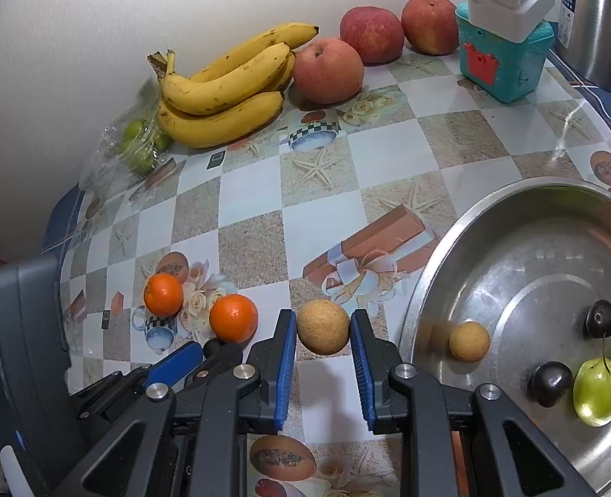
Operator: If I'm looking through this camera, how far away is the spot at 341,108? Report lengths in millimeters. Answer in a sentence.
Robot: The z-distance from the camera to the spot at 341,108 is 260 millimetres.
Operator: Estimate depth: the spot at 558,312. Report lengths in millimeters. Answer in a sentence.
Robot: The spot at 558,312 sits 133 millimetres from the camera.
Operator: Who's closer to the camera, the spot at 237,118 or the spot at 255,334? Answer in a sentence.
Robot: Looking at the spot at 237,118 and the spot at 255,334, what sits nearer the lens is the spot at 255,334.
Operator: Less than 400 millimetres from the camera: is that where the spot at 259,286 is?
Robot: Yes
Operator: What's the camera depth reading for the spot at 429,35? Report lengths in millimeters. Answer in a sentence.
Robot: Measured from the camera, the spot at 429,35 is 223 millimetres away.
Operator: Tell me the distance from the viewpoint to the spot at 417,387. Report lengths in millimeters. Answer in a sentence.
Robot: As far as I can tell, the spot at 417,387 is 69 millimetres from the camera.
